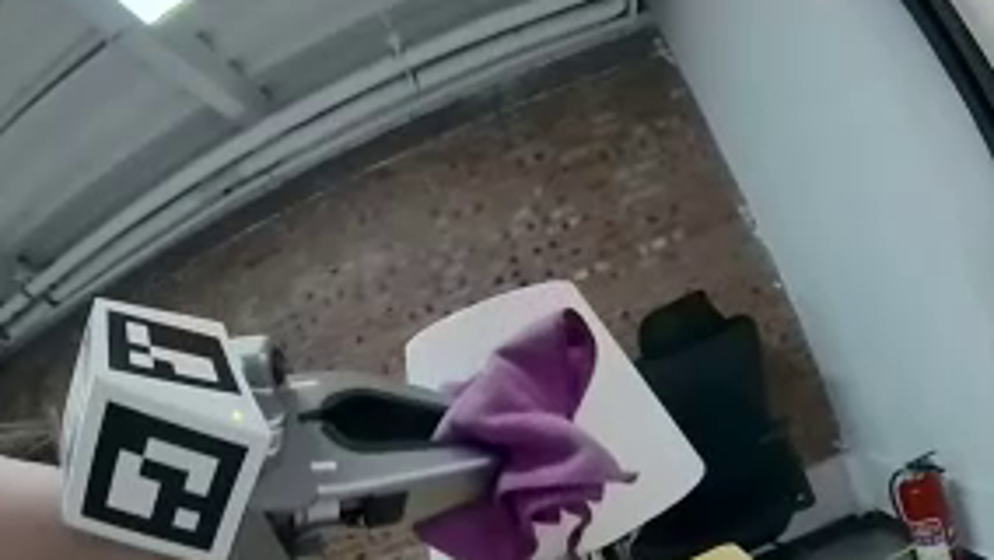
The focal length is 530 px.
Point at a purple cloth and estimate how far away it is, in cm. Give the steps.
Location: (516, 407)
Edge pixels: (442, 551), (586, 389)
Apparent span = √((586 - 442)² + (551 - 389)²) = 217 px
True span ≈ 11.7 cm
Distance from the camera = focal length × true span / apparent span = 530 × 11.7 / 217 = 28.6 cm
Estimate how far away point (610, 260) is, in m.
2.262
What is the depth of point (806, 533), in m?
2.070
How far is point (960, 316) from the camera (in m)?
1.143
